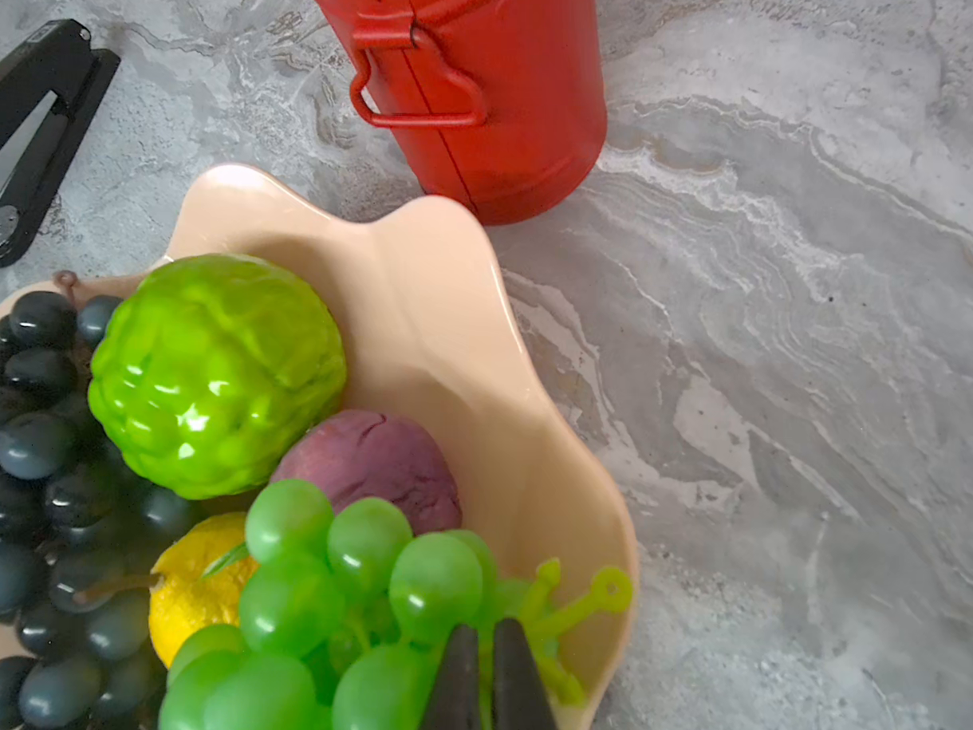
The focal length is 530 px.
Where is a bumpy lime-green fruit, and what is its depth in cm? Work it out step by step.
Pixel: (216, 363)
Opposite edges: (134, 293), (290, 445)
Size in the image = √((290 - 134)² + (445 - 293)²) = 218 px
Physical size ≈ 6.0 cm
Distance from the camera = focal length · physical size / size in the image = 530 · 6.0 / 218 = 14.6 cm
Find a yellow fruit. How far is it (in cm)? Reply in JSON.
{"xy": [194, 602], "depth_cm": 14.8}
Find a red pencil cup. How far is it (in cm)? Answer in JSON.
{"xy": [461, 13], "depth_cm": 14.7}
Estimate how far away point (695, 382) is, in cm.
18.9
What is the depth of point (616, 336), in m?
0.20
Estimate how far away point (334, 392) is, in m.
0.17
